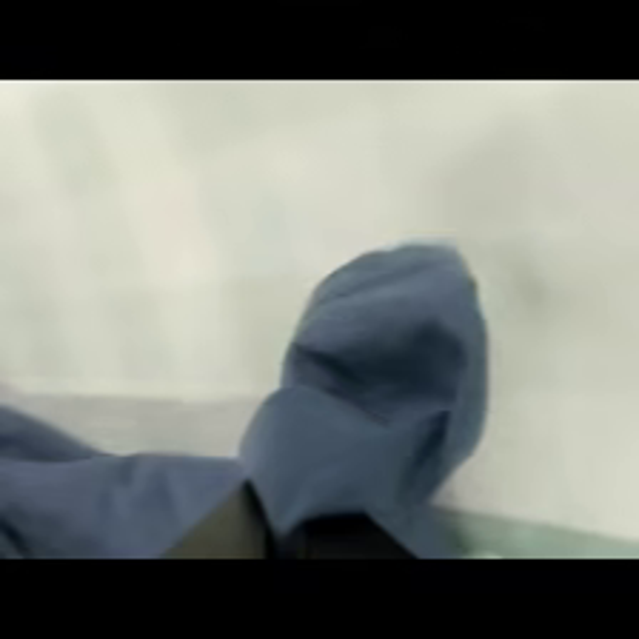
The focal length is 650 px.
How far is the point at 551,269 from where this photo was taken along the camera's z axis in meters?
0.18

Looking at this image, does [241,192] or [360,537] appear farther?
[241,192]

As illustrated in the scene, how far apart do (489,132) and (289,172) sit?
0.07 metres

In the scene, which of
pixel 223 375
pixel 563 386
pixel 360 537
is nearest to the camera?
pixel 360 537

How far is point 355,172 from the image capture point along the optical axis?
0.21m

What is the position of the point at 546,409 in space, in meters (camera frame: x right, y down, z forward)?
(0.080, 0.016, 0.195)

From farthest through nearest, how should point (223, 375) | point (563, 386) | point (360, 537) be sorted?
point (223, 375), point (563, 386), point (360, 537)

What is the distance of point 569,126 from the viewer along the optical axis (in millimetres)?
168

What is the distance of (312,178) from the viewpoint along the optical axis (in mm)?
217

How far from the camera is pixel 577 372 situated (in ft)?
0.61

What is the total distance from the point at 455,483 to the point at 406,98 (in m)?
0.12

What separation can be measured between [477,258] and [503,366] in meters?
0.03

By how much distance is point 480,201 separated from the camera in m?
0.19

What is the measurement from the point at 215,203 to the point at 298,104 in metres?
0.05

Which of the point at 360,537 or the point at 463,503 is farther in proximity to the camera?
the point at 463,503

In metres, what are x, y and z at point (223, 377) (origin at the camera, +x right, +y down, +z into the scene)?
(-0.022, 0.010, 0.274)

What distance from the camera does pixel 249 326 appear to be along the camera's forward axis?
25.6 cm

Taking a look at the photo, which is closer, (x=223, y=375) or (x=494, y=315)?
(x=494, y=315)

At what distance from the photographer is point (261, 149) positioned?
0.738ft

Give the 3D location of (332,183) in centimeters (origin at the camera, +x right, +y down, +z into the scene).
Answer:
(1.8, -5.6, 21.3)

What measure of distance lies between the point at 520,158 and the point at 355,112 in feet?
0.17

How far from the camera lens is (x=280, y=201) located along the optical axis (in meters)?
0.23

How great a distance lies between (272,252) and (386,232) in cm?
4.7
